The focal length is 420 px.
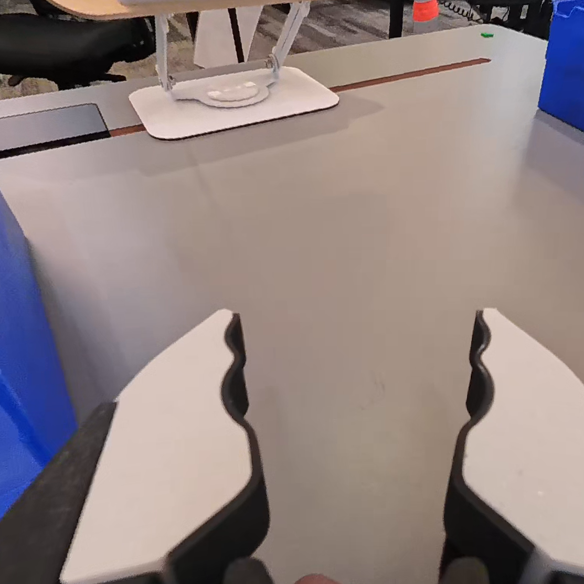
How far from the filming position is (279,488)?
0.19 m

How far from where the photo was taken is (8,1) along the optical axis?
14.512ft

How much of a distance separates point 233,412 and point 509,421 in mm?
58

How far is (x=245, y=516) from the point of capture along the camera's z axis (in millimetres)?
68

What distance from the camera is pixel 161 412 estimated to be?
3.51 inches

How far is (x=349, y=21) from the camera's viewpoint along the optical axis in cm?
390.6

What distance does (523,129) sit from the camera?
45.7 centimetres

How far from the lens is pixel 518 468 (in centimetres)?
6.5

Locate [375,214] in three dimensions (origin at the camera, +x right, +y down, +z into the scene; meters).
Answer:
(0.073, -0.062, 0.358)

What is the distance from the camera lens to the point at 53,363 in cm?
24.3

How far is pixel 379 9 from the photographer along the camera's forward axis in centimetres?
419.8

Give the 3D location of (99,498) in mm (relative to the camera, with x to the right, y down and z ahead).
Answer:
(-31, 34, 72)

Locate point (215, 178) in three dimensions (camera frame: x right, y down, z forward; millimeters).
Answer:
(-65, -100, 427)
